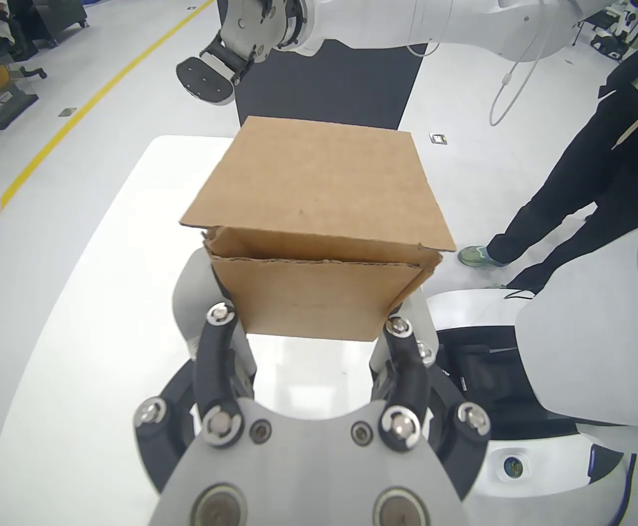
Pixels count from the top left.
### The spot at (76, 449) further away than the brown cardboard carton at pixel (319, 200)? Answer yes or no.
yes

### please estimate depth for the spot at (228, 121)
Roughly is fine. Answer in a sentence.
It's 6 feet away.

### How much distance separates the camera from the spot at (115, 167)? Roughly is fine. Tell me briefly.
Maybe 5 feet.

### The glossy white table at pixel (90, 298) or the spot at (144, 38), which one's closer? Tell me briefly.
The glossy white table at pixel (90, 298).

### The spot at (134, 81) or the spot at (288, 144): which one is nearer the camera? Answer in a sentence.
That's the spot at (288, 144).

### What is the depth value of the spot at (79, 134)? Roughly is fine. Answer in a sentence.
Its depth is about 5 feet.

